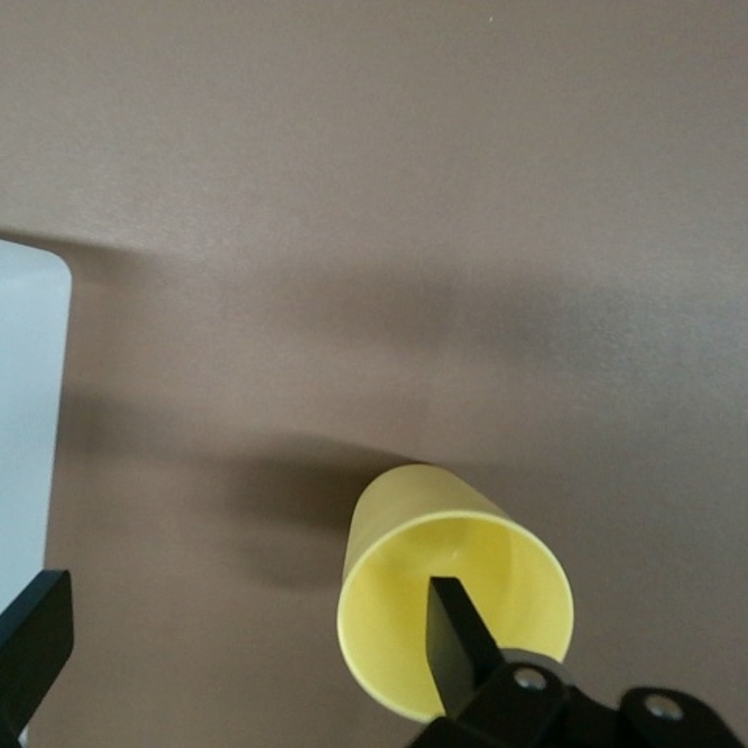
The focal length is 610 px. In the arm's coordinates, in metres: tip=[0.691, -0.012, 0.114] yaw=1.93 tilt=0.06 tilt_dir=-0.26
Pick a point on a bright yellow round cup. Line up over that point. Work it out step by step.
Bright yellow round cup: at (513, 580)
Where the gripper would land: (274, 482)
Offset right in the picture ≈ 0.097 m
Offset up in the picture ≈ -0.029 m
Picture right, in the arm's axes = (cos(yaw), sin(yaw)) = (cos(1.93), sin(1.93)) = (-0.352, 0.936)
Picture up, in the arm's axes = (-sin(yaw), cos(yaw)) = (-0.936, -0.352)
Move = offset right × picture right + offset up × picture up = 0.097 × (-0.352, 0.936) + (-0.029) × (-0.936, -0.352) = (-0.007, 0.101) m
Goal = tip + move = (0.691, -0.012) + (-0.007, 0.101) = (0.684, 0.089) m
Length of the move = √((-0.007)² + 0.101²) = 0.101 m
Already lined up (within 0.02 m)? 0.101 ≥ 0.02, so no
